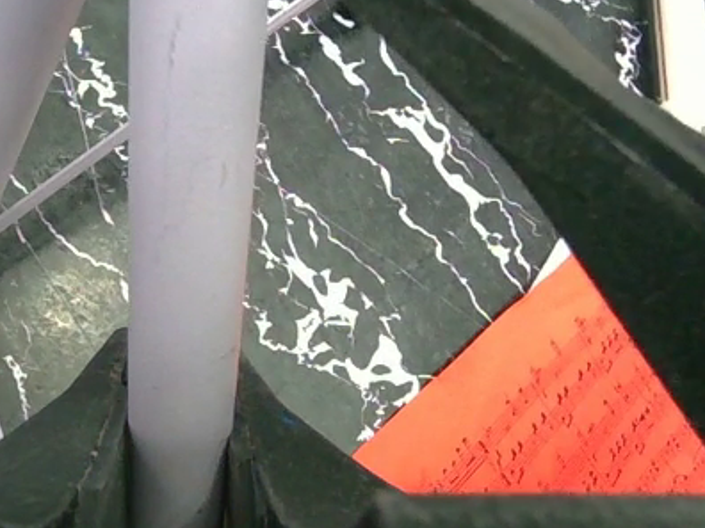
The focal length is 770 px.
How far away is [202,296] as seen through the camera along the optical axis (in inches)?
3.11

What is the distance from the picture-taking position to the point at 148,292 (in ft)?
0.258

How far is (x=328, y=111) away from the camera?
0.351 meters

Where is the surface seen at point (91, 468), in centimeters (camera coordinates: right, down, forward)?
(-2.8, 2.2, 7.9)

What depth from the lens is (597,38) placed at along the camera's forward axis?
0.473 meters

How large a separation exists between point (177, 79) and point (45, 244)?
0.215 meters

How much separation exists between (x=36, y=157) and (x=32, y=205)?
0.81 inches

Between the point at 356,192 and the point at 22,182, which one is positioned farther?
the point at 356,192

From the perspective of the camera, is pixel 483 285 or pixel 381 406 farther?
pixel 483 285

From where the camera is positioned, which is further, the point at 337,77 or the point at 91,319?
the point at 337,77

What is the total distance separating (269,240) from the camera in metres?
0.314

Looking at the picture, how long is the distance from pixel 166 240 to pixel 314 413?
0.773 feet

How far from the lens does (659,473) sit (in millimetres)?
393

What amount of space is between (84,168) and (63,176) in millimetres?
10

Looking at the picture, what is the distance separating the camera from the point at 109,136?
0.286m

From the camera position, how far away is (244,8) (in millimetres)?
67

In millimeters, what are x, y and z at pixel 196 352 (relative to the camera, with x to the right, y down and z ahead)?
(-17, 10, 82)

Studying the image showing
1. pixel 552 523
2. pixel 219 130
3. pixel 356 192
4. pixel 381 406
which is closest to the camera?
pixel 552 523

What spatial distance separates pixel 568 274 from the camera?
1.315 ft

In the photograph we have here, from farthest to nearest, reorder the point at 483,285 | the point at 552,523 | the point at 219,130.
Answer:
the point at 483,285 → the point at 219,130 → the point at 552,523

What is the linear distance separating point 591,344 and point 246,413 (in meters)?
0.319

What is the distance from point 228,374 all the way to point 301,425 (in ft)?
0.052

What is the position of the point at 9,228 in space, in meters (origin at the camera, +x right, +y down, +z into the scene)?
(-0.121, -0.013, 0.255)
